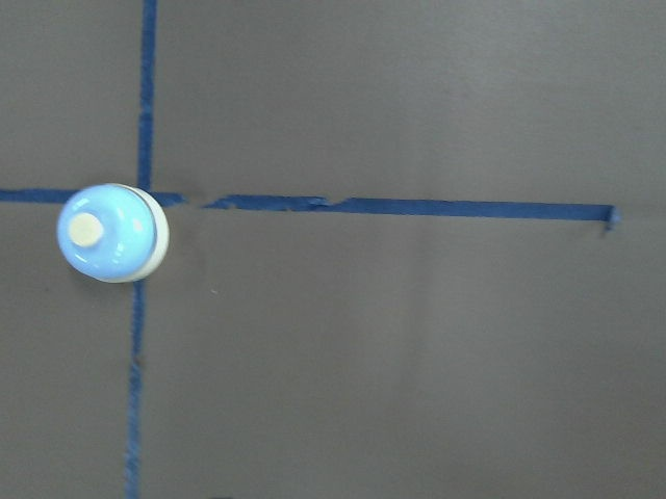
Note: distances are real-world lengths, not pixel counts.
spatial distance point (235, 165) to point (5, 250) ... 17.5 cm
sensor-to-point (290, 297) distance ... 31.8 cm
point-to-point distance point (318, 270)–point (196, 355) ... 10.1 cm
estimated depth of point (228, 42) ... 32.7 cm
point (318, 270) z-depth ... 31.7 cm
